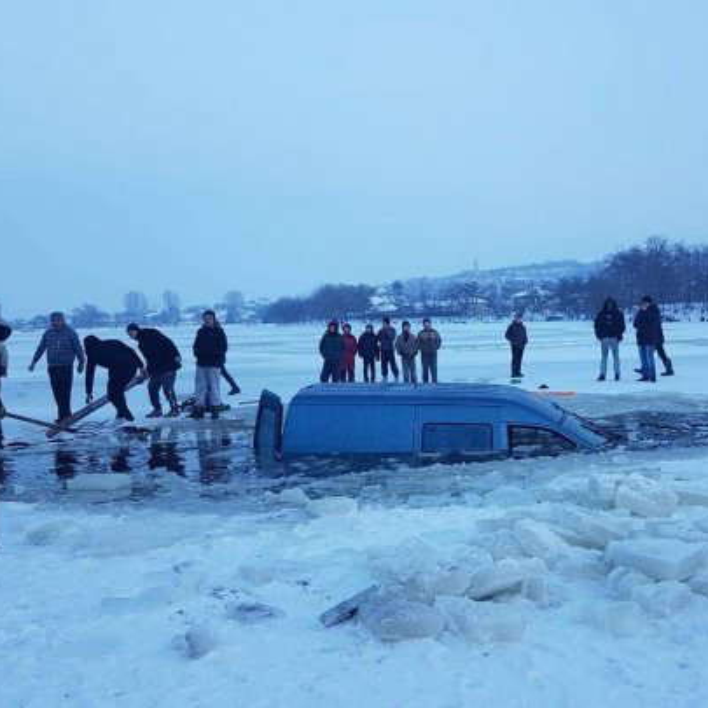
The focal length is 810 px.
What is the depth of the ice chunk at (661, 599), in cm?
443.0
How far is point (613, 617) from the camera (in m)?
4.258
